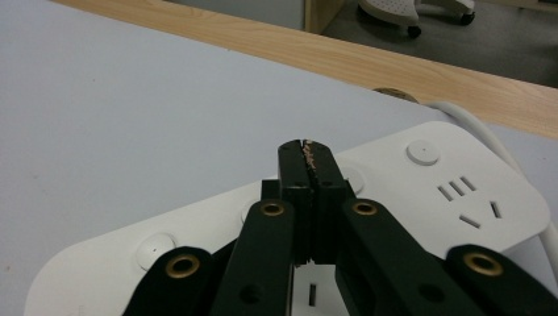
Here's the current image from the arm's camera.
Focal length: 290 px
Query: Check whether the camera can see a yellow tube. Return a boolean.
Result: False
Query: the depth at the spot at pixel (x=355, y=245), in cm? Use a full sentence.
Result: The camera's distance to the spot at pixel (x=355, y=245) comes out to 6.4 cm.
Query: please estimate depth for the round white button at (x=423, y=154)
Give it in cm. Use a full sentence.
Result: The camera sees the round white button at (x=423, y=154) at a depth of 13.4 cm.
